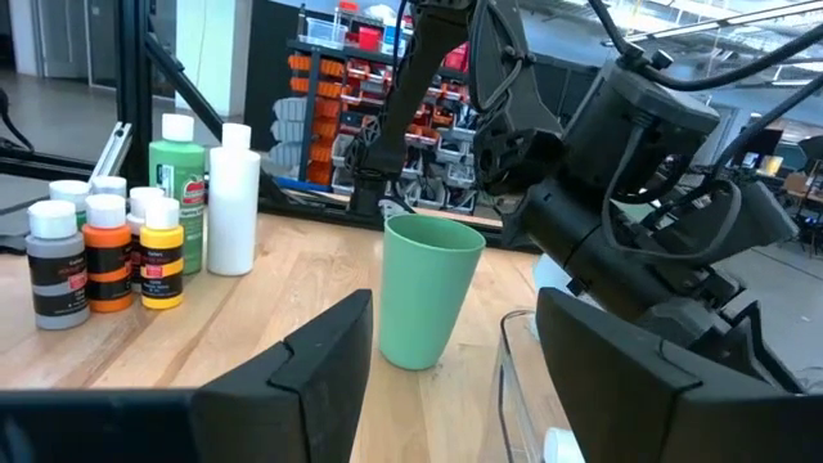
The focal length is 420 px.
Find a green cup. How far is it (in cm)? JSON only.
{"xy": [416, 306], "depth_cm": 34.1}
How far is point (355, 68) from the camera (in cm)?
220.5
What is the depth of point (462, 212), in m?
2.235
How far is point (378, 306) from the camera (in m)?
0.462
